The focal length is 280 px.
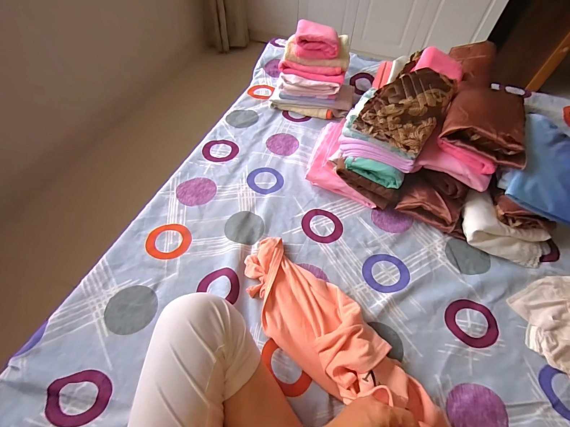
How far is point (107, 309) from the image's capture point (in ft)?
1.757

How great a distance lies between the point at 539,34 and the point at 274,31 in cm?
137.9

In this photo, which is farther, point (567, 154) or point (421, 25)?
point (421, 25)

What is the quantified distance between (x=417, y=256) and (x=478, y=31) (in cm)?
143.5

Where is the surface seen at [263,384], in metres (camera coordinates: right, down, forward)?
(-0.028, 0.231, 0.379)

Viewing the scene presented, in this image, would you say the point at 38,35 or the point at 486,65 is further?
the point at 38,35

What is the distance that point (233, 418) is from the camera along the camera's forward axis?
14.33 inches

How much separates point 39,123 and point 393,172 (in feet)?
4.718

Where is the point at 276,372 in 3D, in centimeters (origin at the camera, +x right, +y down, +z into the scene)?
(-1.4, 26.7, 47.4)

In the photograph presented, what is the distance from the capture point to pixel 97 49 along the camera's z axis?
142.8 cm

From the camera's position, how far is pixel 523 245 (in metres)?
0.603

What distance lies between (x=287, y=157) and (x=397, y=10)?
1.281 m

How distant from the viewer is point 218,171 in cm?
73.8

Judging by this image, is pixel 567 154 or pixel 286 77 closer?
pixel 567 154

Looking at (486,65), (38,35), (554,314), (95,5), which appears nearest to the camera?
(554,314)

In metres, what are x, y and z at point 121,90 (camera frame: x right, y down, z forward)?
(-0.935, -0.706, 1.613)

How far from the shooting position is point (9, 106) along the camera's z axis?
1009 mm

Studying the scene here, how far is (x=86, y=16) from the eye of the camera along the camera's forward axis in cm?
133.8

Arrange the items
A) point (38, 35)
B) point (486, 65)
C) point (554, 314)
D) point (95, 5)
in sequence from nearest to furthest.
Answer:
point (554, 314), point (486, 65), point (38, 35), point (95, 5)

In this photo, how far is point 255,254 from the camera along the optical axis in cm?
61.0

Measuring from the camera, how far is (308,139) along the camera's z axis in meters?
0.811

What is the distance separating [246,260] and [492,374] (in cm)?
48.2

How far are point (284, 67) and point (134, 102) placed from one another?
52.82 inches
